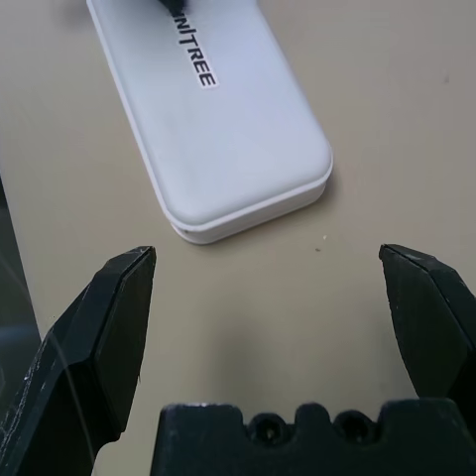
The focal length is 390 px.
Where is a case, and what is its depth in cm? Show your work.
Position in the image: (224, 128)
Edges: (132, 127), (289, 69)
Span in the image = sqrt((289 - 132)^2 + (127 - 69)^2) = 167 px
Physical span: about 8.8 cm
Depth = focal length * physical span / span in the image = 390 * 8.8 / 167 = 20.6 cm
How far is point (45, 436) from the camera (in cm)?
6.7
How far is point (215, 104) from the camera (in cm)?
19.6
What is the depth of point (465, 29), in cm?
23.7
